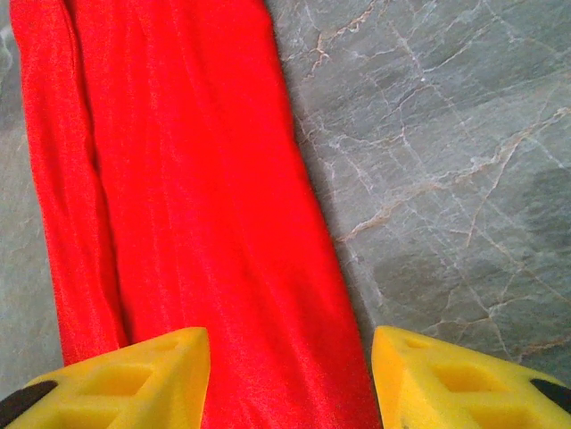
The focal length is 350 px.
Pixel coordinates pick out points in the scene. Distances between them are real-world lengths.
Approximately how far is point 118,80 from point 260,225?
147mm

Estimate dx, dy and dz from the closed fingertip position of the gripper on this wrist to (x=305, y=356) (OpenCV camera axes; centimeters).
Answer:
(0.6, 1.7, 3.3)

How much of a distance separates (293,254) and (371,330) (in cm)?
3.8

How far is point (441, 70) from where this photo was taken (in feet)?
0.338

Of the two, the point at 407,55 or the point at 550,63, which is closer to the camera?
the point at 550,63

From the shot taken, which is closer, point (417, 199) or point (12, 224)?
point (417, 199)

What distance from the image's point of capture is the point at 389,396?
79 millimetres

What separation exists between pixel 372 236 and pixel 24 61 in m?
0.346

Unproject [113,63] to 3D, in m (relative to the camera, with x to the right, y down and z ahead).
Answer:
(-0.110, -0.093, 0.216)

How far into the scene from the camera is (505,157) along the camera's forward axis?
9.3cm

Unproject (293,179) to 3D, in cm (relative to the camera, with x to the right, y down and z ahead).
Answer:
(0.1, -1.2, 13.2)

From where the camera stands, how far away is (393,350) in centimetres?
7.5

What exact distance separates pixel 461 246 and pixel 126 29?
0.217 metres

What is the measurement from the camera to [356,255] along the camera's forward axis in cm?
12.1

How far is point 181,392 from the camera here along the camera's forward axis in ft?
0.233

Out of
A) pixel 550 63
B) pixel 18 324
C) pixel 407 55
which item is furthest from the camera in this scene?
pixel 18 324

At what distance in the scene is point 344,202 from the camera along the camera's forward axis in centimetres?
12.4

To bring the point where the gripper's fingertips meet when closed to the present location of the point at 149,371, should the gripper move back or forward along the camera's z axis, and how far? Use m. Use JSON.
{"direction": "back", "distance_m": 0.025}

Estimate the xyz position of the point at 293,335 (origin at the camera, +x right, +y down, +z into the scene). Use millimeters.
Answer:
(1, 46, 130)

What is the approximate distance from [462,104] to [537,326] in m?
0.063

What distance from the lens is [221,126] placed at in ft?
0.501

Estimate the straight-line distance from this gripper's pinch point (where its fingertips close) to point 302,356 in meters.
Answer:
0.039

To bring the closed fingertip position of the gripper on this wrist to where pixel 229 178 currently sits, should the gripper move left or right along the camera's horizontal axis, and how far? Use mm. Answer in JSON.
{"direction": "left", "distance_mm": 26}

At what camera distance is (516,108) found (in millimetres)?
92

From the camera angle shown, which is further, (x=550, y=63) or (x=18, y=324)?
(x=18, y=324)

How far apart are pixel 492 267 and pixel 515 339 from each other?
1.9 cm

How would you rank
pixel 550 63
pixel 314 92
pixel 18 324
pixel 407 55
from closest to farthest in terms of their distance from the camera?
pixel 550 63 → pixel 407 55 → pixel 314 92 → pixel 18 324
